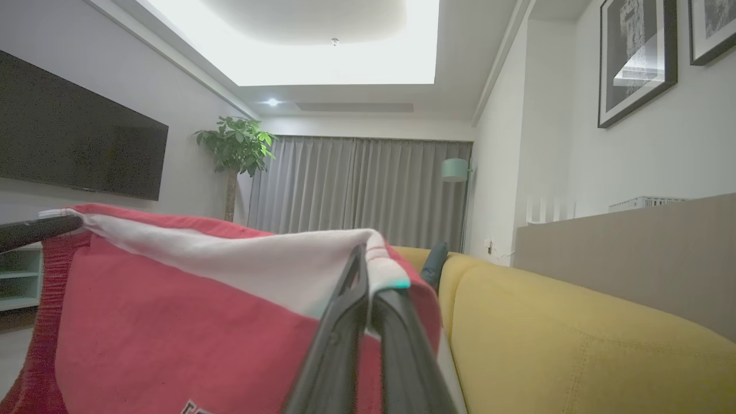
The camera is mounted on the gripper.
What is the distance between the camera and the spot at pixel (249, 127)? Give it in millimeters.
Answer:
Roughly 3306 mm.
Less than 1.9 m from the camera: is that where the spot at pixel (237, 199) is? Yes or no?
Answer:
no
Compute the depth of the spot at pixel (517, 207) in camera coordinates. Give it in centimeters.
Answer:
The camera is 164.2 cm from the spot at pixel (517, 207).
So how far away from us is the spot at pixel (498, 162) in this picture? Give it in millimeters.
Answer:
Approximately 2159 mm.
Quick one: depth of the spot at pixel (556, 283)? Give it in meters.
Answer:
That's 0.725 m.
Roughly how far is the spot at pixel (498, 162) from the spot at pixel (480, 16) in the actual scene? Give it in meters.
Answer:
Best guess: 1.057 m.
